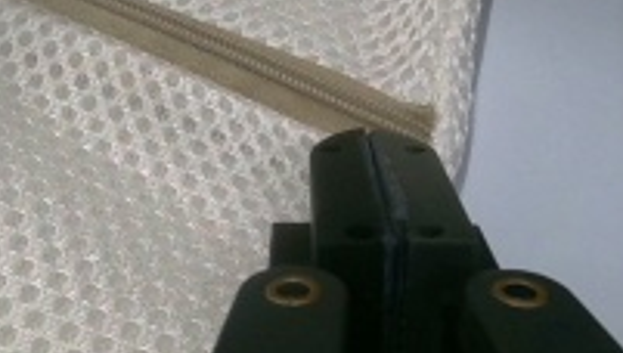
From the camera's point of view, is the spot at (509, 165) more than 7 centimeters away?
yes
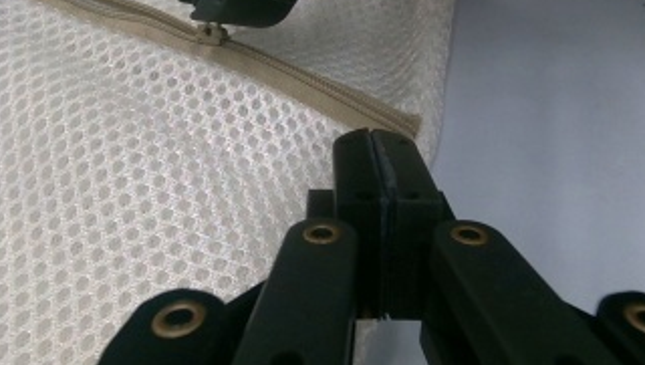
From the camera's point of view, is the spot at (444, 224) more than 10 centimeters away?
no
